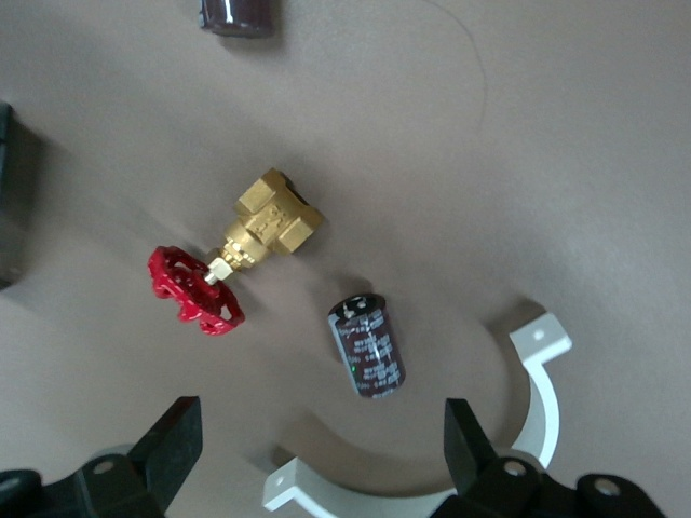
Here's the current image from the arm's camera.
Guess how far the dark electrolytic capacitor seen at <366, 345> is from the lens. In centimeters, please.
Approx. 20.3 centimetres.
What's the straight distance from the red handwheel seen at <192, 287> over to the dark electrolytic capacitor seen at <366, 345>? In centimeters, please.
Approx. 8.5 centimetres.
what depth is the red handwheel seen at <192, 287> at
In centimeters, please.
Approx. 18.6 centimetres.
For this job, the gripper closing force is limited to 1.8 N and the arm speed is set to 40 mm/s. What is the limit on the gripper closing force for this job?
1.8 N
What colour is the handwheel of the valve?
The handwheel is red.
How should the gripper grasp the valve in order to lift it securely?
Firmly, by its brass body.
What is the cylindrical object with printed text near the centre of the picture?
It is an electrolytic capacitor.
